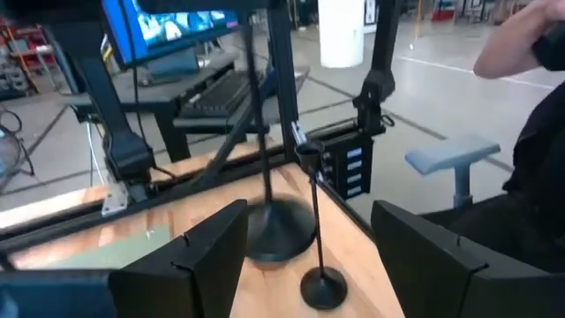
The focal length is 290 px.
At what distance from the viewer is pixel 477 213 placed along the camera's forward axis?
2.349 feet

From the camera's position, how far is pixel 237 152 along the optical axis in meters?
0.788

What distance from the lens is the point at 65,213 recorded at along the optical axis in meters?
0.630

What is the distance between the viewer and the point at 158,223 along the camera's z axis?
0.587 meters

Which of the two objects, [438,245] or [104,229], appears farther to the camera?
[104,229]

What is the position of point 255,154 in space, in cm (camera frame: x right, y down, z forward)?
(-7.8, -1.9, 76.0)

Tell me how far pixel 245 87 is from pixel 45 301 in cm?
106.1

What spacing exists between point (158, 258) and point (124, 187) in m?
0.644

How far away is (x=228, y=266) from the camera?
3.25 inches

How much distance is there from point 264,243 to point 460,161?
1.933 feet

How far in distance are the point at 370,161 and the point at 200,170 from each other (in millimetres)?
473

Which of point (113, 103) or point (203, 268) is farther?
point (113, 103)

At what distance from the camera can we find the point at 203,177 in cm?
67.1

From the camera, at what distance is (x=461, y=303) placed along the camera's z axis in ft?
0.199

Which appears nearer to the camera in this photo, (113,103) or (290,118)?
(113,103)

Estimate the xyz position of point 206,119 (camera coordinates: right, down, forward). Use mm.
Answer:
(-248, -131, 896)

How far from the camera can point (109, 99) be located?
50.3 centimetres

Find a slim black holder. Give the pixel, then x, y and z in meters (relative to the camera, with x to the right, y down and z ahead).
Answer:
(324, 290), at (0.057, 0.186, 0.412)
